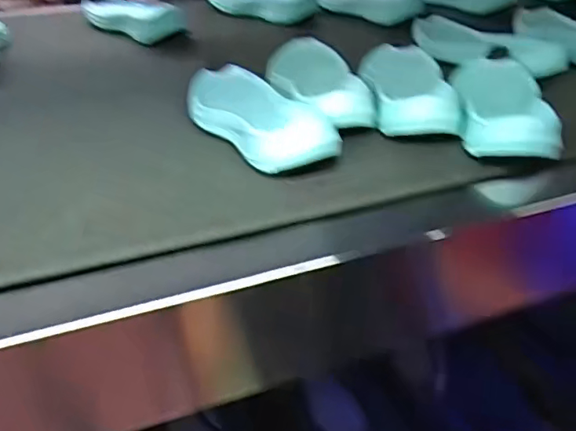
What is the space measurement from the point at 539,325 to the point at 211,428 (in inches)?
18.95

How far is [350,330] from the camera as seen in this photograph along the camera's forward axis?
2.651ft

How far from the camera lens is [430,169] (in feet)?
1.466

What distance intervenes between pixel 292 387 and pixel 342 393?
7.5 centimetres

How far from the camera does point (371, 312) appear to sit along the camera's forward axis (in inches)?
32.25

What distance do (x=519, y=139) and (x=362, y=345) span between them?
0.447 meters

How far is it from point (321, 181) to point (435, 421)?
49.1cm

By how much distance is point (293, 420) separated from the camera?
735 mm

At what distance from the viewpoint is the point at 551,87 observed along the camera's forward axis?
674mm

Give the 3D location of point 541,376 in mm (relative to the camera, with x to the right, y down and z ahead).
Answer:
(363, 231, 800)

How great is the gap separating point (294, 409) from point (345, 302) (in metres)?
0.169

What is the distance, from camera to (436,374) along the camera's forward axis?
797 millimetres

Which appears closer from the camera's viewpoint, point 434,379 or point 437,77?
point 437,77

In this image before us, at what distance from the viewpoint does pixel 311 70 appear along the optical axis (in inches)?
23.51

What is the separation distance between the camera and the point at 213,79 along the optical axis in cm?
54.9

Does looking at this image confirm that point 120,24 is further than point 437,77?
Yes

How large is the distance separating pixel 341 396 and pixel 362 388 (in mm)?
32

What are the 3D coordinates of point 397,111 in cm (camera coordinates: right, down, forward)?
(9.7, -9.2, 49.4)

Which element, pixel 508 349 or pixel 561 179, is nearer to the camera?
pixel 561 179

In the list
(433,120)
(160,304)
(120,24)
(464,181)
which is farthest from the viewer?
(120,24)

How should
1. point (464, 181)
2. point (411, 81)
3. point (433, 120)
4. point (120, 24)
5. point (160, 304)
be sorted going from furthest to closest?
point (120, 24)
point (411, 81)
point (433, 120)
point (464, 181)
point (160, 304)

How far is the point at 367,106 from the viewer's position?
496 mm

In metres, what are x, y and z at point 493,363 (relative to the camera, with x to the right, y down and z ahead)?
(0.291, 0.210, 0.790)
